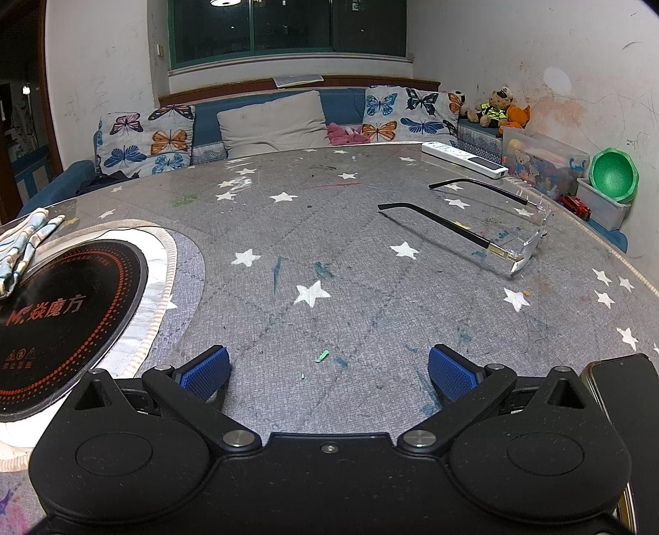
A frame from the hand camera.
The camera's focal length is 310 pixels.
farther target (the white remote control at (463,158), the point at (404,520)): the white remote control at (463,158)
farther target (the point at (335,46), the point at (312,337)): the point at (335,46)
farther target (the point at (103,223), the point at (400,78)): the point at (400,78)
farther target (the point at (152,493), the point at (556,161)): the point at (556,161)
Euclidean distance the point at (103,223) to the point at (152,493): 0.384 m
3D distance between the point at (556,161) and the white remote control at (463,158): 1.074 m
